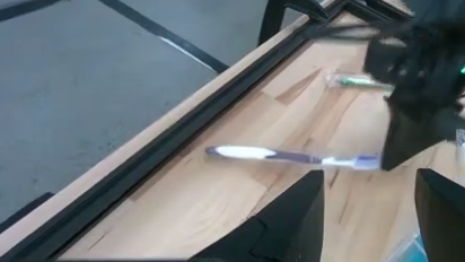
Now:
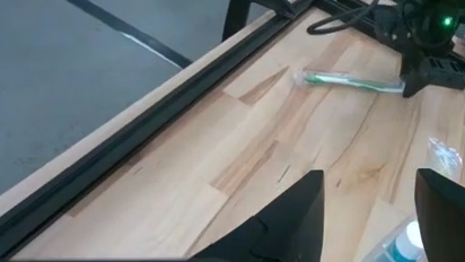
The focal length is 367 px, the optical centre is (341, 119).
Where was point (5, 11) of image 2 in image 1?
[57, 18]
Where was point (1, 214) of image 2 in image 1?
[78, 195]
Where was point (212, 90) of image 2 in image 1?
[252, 90]
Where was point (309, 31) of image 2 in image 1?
[341, 34]
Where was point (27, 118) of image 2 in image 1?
[76, 116]
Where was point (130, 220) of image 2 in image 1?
[182, 206]
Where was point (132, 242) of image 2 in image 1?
[185, 225]
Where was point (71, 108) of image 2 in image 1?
[115, 108]
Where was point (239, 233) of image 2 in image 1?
on the gripper
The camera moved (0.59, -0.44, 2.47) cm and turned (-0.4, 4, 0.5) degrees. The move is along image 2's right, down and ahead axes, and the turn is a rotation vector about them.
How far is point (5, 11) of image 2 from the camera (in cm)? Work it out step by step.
In image 1: (57, 18)
Lens distortion: too large to triangulate
Depth: about 147.3 cm
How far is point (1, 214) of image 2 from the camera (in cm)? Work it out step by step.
In image 1: (78, 195)
Lens distortion: small
Without the rotation = (78, 195) rotated by (0.4, -4, -0.5) degrees = (38, 199)
Disparity in x = 38 - 1 = 37 px
Pixels from centre = 38 - 341 = -303 px
Depth = (focal length * move right - pixels from centre * move ahead) / disparity = (367 * 0.59 - (-303) * 2.47) / 37 = (216.53 - (-748.41)) / 37 = 964.94 / 37 = 26.1 cm
